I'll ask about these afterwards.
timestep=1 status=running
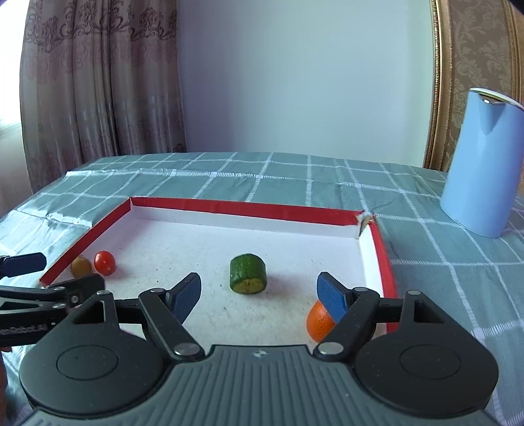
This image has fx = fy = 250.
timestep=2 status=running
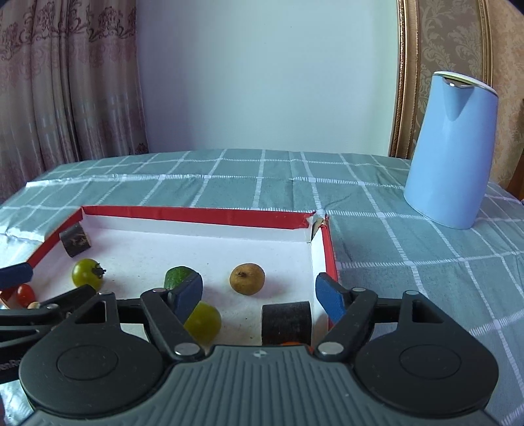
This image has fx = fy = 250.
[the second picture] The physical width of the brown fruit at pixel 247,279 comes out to 2.9 centimeters.
